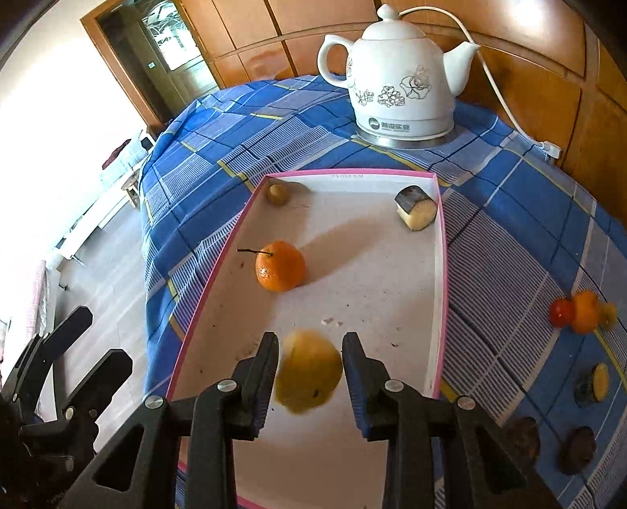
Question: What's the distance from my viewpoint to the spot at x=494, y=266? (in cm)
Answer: approx. 17.3 cm

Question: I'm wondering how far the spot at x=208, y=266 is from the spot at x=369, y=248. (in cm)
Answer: approx. 15.9 cm

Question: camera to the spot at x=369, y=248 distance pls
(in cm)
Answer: approx. 21.3 cm

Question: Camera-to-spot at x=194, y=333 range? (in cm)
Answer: approx. 18.5 cm

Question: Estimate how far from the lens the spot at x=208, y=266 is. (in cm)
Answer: approx. 23.5 cm

